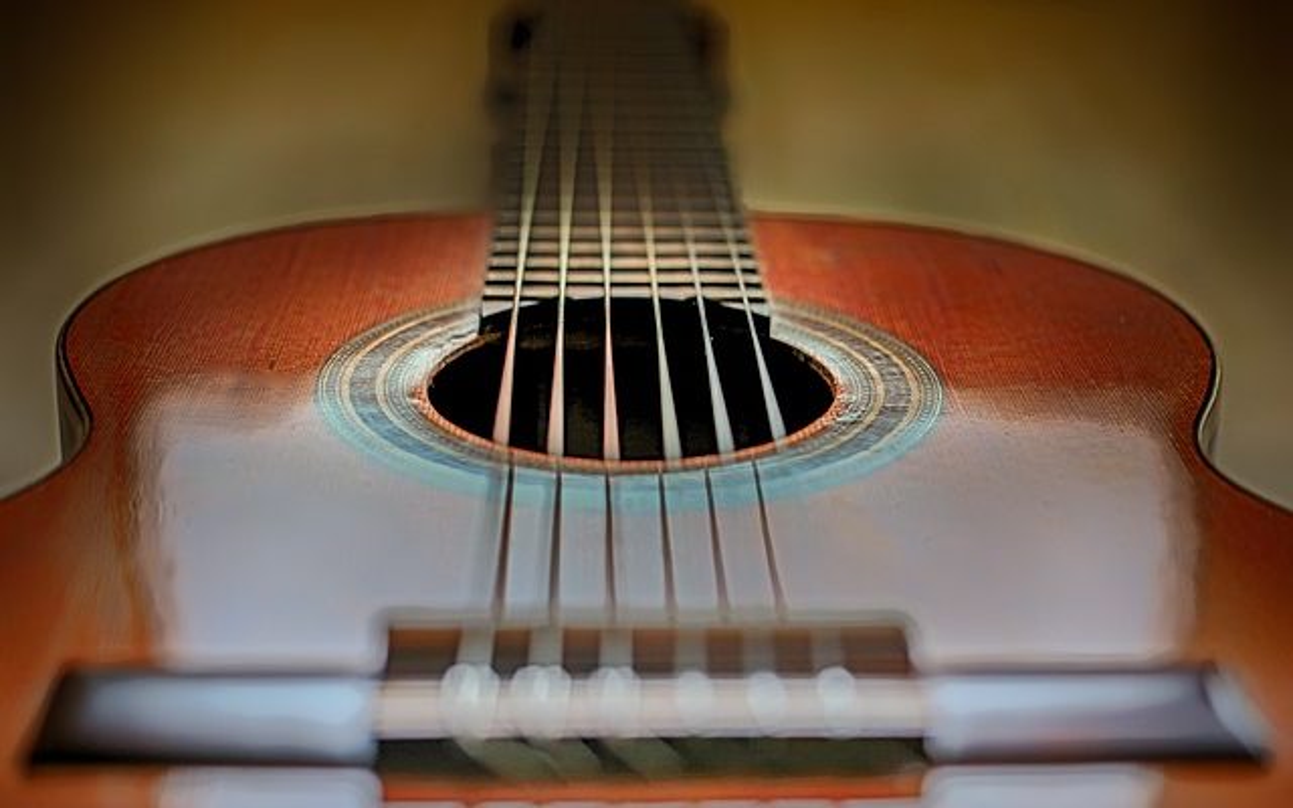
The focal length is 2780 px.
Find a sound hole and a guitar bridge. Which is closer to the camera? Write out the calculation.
Sound hole: at (631, 376), depth ≈ 57.5 cm
Guitar bridge: at (649, 714), depth ≈ 43.7 cm
Comparison: 43.7 < 57.5
Closer to the camera: guitar bridge
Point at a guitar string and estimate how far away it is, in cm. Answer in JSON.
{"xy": [605, 243], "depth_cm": 61.6}
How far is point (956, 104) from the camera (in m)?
0.843
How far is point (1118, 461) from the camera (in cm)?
52.7
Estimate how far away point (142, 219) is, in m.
0.823
